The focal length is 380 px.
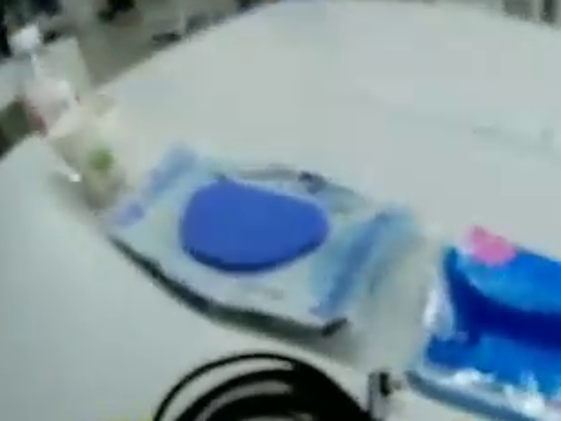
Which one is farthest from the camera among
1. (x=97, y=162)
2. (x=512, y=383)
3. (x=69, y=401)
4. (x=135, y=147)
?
(x=135, y=147)

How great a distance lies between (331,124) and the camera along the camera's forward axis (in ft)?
1.195

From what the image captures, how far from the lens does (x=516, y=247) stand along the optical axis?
0.207m

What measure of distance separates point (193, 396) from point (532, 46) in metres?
0.689

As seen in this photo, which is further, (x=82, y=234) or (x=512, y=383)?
(x=82, y=234)

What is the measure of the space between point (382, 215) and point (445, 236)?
0.046 m

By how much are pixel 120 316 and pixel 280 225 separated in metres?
0.121

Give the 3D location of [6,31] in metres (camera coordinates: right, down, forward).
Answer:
(-3.503, -2.464, 3.680)

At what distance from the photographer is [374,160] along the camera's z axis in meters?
0.308

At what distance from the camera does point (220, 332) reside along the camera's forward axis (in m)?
0.208

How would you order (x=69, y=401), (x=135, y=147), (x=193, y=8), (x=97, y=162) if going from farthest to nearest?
(x=193, y=8) → (x=135, y=147) → (x=97, y=162) → (x=69, y=401)

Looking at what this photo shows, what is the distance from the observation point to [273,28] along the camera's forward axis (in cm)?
72.2

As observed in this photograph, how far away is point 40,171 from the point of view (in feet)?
1.432

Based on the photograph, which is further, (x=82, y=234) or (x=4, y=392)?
(x=82, y=234)

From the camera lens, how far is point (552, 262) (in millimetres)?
192

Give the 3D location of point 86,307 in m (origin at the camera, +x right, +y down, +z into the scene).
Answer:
(-0.137, 0.065, 0.241)

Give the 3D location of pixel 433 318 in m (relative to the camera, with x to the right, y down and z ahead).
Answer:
(0.070, 0.048, 0.163)

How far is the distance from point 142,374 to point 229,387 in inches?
2.25

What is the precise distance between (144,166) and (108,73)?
11.350 ft

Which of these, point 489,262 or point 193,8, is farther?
point 193,8

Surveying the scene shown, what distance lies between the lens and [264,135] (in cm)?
37.2

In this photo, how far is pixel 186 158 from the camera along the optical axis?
0.323 m

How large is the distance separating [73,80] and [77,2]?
11.564ft
